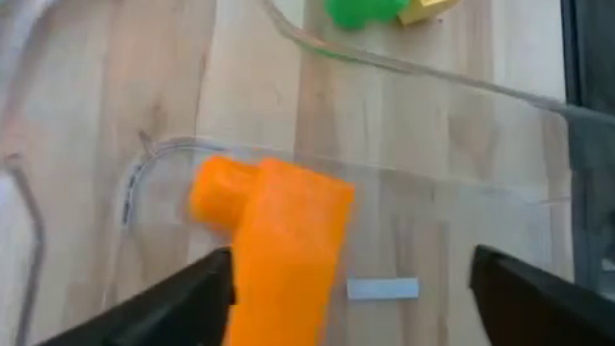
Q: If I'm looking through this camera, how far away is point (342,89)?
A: The z-distance from the camera to point (342,89) is 8 in.
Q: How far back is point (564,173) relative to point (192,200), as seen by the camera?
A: With point (192,200) set to zero depth, point (564,173) sits at 4 in.
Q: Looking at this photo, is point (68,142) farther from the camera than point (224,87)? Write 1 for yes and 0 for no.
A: 0
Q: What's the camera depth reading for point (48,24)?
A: Seen from the camera, point (48,24) lies at a depth of 7 in.
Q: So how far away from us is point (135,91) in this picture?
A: The distance between the lens and point (135,91) is 7 in.
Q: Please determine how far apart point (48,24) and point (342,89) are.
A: The distance separating point (48,24) and point (342,89) is roughly 5 in.
